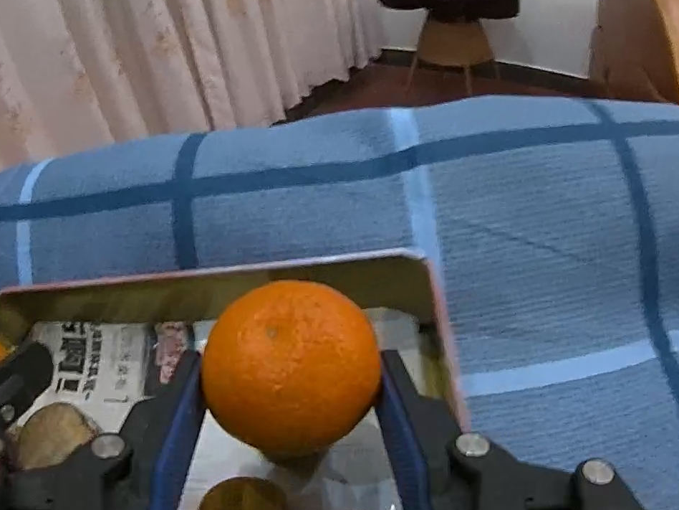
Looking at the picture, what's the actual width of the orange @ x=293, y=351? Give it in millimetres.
43 mm

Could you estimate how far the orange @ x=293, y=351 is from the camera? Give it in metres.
0.098 m

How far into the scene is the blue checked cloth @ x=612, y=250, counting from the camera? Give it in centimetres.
15.1 cm

